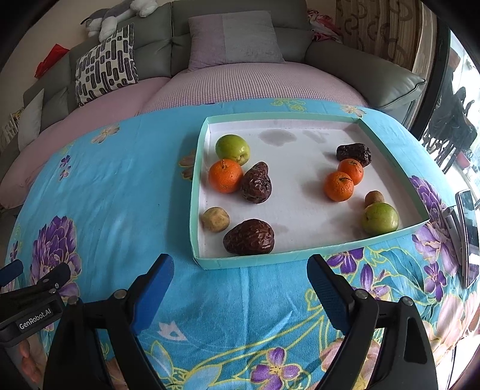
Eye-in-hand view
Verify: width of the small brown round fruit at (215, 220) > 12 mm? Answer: Yes
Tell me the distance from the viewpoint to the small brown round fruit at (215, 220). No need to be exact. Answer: ~170 mm
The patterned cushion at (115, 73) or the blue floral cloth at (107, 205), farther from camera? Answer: The patterned cushion
